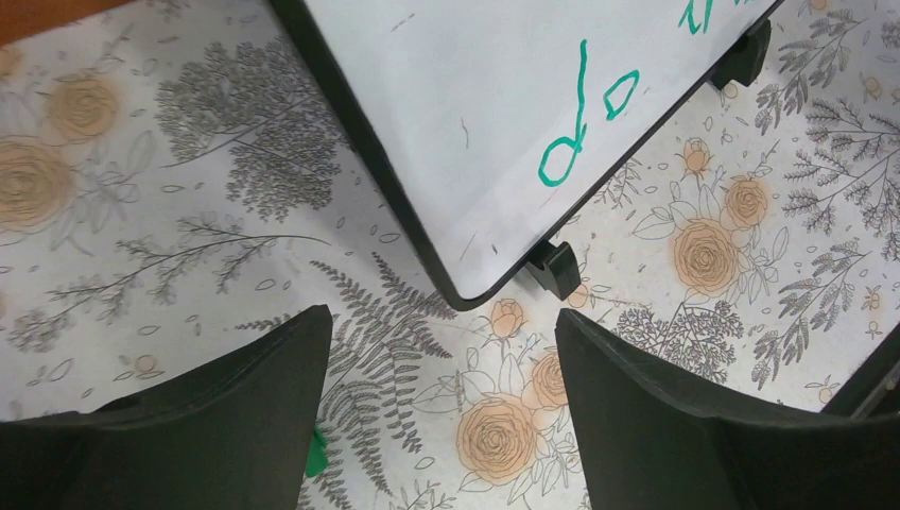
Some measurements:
Test item: indicate whether the whiteboard at pixel column 511, row 89 is located left or right of the gripper. Return JSON.
Answer:
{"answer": "right"}
After a 2 cm push forward along its pointing axis, is the end effector still shy of the whiteboard at pixel column 511, row 89? Return JSON.
Answer:
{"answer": true}
